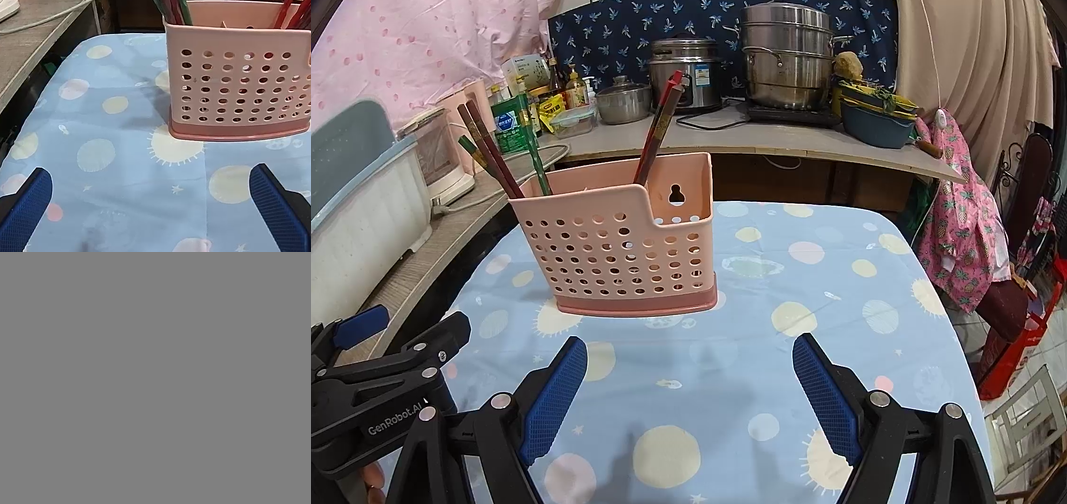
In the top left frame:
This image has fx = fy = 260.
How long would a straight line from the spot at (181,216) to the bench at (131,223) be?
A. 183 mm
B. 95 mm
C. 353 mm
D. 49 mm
D
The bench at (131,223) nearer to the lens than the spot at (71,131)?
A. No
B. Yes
B
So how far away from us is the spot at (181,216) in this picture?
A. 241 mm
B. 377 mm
A
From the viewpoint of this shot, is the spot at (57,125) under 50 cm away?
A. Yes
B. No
A
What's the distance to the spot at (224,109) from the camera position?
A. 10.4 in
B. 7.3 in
A
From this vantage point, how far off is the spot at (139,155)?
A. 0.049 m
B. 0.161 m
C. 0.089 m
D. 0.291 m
D
